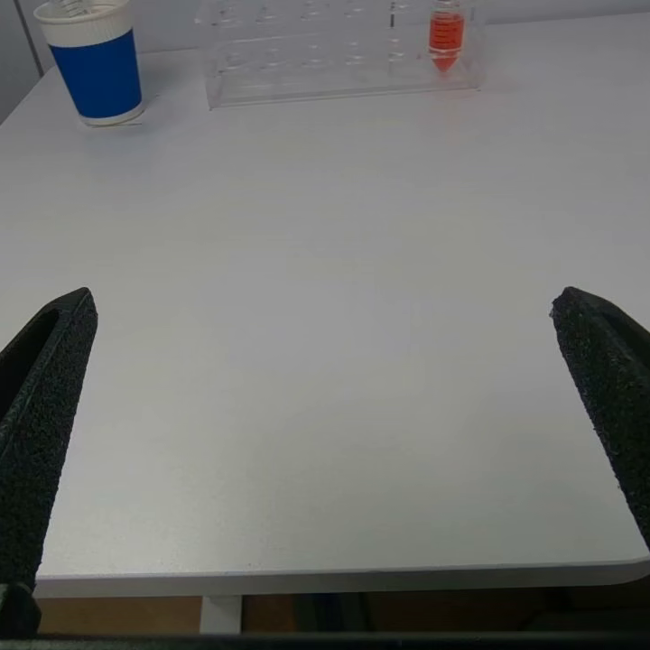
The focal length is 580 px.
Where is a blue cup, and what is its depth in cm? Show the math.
Position in the image: (96, 58)
Opposite edges: (56, 66), (136, 55)
Size in the image = sqrt((136 - 56)^2 + (66 - 55)^2) = 81 px
Real size: about 6.9 cm
Distance from the camera = focal length * real size / size in the image = 580 * 6.9 / 81 = 49.4 cm
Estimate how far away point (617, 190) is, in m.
0.377
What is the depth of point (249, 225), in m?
0.384
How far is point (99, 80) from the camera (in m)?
0.499
